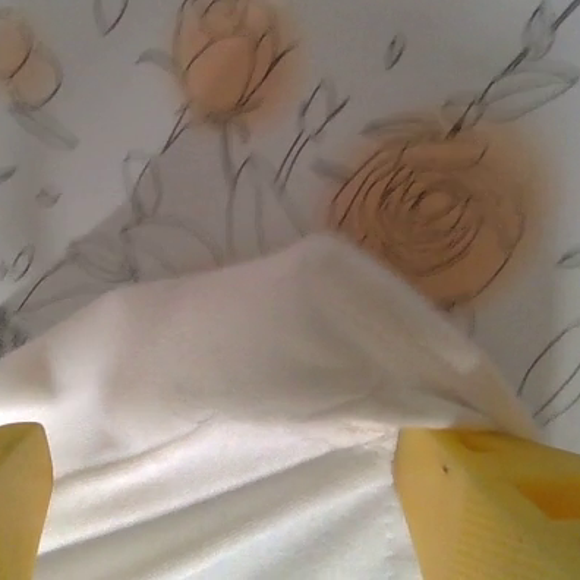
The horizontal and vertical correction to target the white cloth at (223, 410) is 0.1 centimetres left and 0.3 centimetres up.
